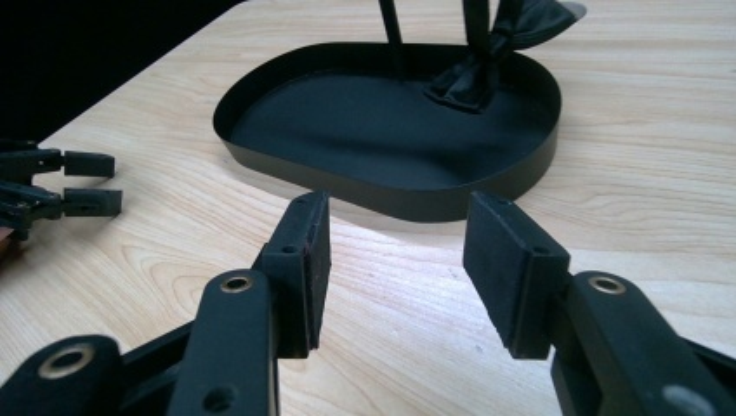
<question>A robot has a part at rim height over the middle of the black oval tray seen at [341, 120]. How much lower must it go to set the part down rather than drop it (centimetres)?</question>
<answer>2.8 cm</answer>
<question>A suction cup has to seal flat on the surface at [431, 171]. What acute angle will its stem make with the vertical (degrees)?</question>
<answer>1 degree</answer>
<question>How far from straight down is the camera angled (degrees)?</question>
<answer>44 degrees</answer>
